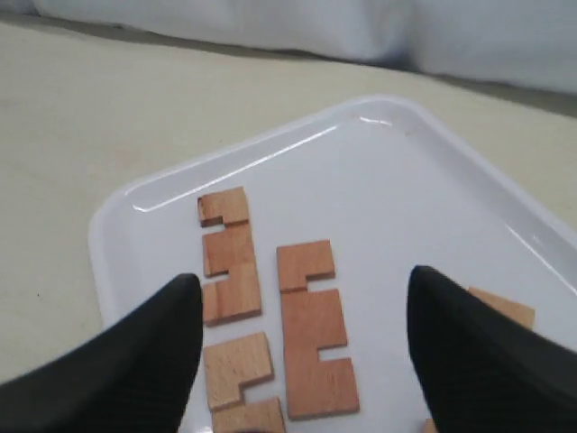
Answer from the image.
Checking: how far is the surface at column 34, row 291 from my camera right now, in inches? 8.6 inches
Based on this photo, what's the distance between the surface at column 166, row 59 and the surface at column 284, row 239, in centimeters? 22.2 centimeters
